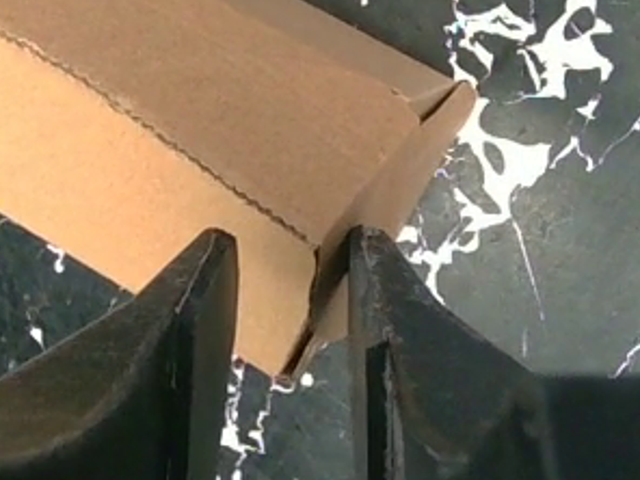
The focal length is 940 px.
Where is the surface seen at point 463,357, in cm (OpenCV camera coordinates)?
(1.4, 1.1, 9.2)

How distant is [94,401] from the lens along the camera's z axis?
8.0 cm

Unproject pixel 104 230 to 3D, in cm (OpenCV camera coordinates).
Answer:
(-4.2, -0.2, 18.6)

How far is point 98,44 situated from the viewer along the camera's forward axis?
14.8 cm

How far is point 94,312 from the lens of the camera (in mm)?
320

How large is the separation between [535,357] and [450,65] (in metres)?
0.088

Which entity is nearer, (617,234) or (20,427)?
(20,427)

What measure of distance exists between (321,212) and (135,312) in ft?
0.139

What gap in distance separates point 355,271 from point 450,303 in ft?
0.479

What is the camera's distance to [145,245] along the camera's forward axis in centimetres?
18.4

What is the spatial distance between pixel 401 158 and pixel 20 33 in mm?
68

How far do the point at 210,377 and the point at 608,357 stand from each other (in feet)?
0.555

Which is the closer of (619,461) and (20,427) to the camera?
(619,461)

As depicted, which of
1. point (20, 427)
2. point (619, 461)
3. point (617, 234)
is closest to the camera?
point (619, 461)

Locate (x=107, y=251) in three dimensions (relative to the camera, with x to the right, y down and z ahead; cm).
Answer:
(-4.2, 0.2, 18.8)

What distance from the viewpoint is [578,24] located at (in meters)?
0.239

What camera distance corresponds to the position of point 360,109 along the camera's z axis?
0.535ft

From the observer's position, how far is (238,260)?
0.173 meters

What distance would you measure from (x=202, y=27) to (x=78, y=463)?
0.363ft

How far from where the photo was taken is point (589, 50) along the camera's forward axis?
0.240 m

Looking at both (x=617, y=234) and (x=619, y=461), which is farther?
(x=617, y=234)

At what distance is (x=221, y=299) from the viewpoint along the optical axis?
0.141 m

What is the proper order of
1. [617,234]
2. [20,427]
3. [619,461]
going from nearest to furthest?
[619,461]
[20,427]
[617,234]
